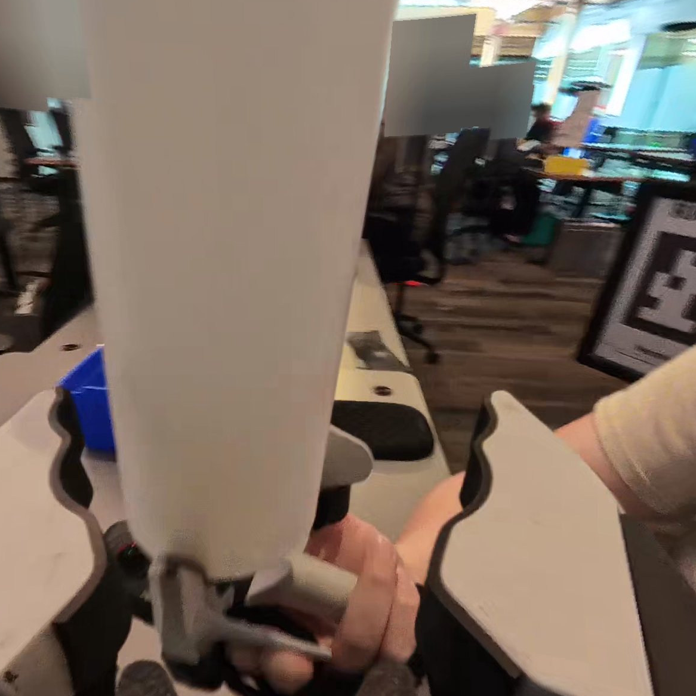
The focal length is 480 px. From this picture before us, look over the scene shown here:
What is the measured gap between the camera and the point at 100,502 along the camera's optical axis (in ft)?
1.642

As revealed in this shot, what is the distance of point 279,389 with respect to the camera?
0.402ft

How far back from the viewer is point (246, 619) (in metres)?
0.186

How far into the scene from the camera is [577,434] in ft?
1.437

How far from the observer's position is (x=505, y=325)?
3.221 metres

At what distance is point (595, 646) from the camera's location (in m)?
0.064

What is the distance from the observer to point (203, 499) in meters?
0.129

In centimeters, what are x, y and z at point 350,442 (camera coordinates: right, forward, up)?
(0.0, 21.5, -4.4)

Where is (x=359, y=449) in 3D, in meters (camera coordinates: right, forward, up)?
(0.004, 0.217, -0.048)

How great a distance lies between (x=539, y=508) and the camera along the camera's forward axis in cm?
8.8

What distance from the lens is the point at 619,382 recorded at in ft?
8.430

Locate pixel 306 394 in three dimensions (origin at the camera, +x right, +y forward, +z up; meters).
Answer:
(-0.012, 0.128, -0.014)
